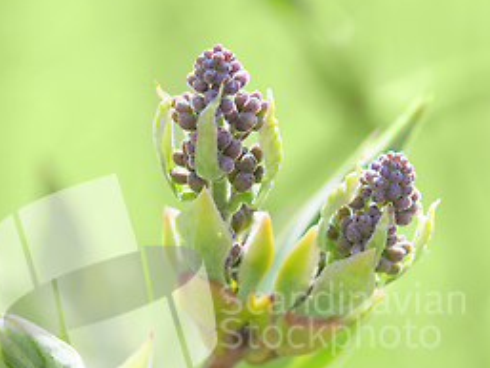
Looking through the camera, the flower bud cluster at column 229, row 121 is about 10.9cm away.
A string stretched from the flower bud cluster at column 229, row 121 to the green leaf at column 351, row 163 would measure 3.6cm.
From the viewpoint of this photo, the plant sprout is 12.0cm away.
